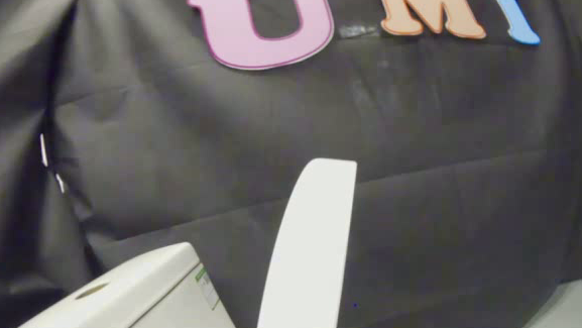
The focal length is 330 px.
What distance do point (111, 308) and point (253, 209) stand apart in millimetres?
424

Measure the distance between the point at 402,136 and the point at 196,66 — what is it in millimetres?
480

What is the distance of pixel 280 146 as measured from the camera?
0.673m

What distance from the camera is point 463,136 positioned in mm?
711

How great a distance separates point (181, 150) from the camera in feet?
2.150

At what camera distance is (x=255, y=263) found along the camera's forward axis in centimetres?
64.0

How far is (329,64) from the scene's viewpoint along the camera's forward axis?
0.700m

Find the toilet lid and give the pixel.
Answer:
(306, 279)

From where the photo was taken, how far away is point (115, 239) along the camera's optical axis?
605 millimetres

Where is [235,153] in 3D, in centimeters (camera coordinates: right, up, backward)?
(-11.1, 2.7, -66.5)

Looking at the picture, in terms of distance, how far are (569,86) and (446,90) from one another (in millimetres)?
556

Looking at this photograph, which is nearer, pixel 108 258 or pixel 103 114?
pixel 108 258

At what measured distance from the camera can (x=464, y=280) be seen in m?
0.675

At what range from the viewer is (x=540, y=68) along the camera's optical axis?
776 millimetres

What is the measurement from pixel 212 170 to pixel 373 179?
0.330m

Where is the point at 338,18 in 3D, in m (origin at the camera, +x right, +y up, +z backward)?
(0.092, 0.400, -0.704)

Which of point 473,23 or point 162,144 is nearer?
point 162,144

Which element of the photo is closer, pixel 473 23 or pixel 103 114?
pixel 103 114
